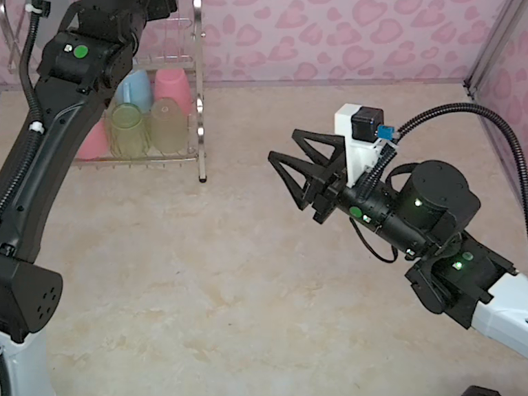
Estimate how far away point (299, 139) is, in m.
0.685
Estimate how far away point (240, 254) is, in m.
0.957
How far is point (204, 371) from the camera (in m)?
0.827
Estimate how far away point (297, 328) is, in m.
0.869
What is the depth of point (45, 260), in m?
0.958
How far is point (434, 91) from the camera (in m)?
1.219
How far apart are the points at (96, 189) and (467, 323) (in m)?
0.713
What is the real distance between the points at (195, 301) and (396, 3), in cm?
73.9
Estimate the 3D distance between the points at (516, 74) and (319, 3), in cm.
46.3
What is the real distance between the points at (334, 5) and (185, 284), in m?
0.652
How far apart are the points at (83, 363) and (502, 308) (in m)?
0.621
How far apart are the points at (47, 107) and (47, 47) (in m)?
0.072
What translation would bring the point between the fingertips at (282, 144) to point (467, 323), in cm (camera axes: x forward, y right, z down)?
-13.1, 17.5, 18.5
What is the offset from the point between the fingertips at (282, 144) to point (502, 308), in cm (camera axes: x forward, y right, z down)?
-16.6, 19.1, 15.6
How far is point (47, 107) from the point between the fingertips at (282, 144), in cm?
30.6
